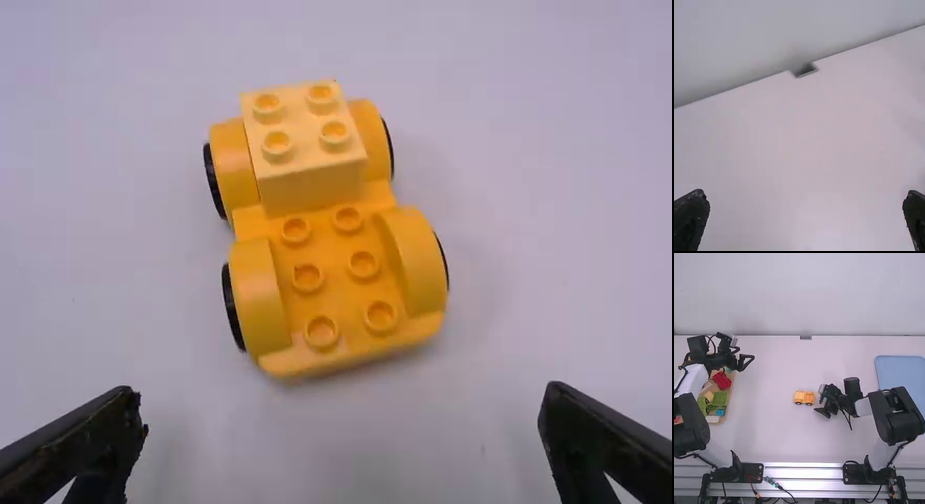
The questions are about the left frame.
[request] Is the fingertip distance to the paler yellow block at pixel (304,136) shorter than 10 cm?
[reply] yes
